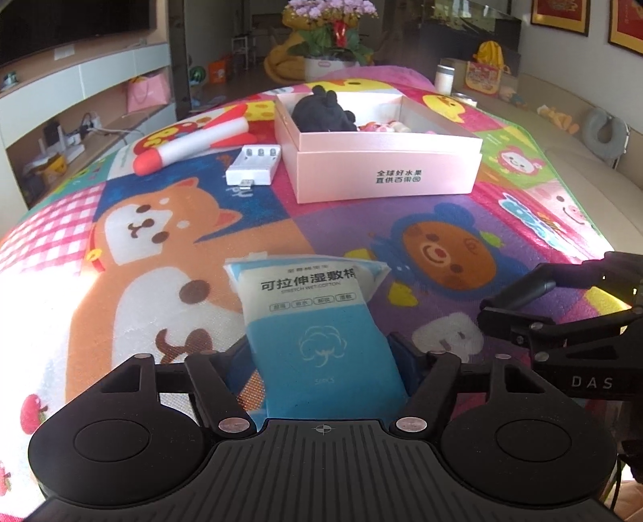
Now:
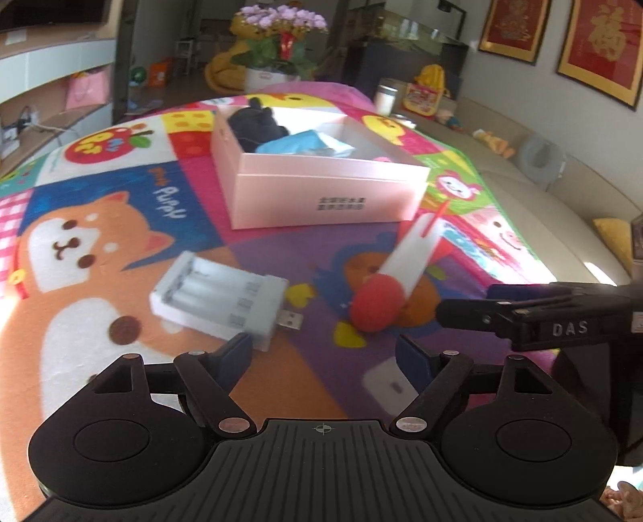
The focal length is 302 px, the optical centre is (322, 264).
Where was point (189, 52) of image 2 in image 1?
[245, 48]
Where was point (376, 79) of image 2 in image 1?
[436, 60]
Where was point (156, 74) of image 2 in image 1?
[216, 71]
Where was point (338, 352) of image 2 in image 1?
[391, 310]
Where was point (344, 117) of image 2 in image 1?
[400, 97]
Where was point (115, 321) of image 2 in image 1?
[186, 285]
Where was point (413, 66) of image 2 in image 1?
[470, 45]
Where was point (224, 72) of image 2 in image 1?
[284, 64]
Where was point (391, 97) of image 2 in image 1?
[450, 76]
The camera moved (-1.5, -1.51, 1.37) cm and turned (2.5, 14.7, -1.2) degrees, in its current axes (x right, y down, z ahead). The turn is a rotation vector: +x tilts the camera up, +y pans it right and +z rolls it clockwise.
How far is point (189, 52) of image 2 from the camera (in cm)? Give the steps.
Match in image 1: (245, 48)
Lens distortion: too large to triangulate
Depth: about 405.6 cm
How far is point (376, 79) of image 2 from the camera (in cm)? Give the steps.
Match in image 1: (436, 60)
Lens distortion: too large to triangulate
Depth: about 202.8 cm
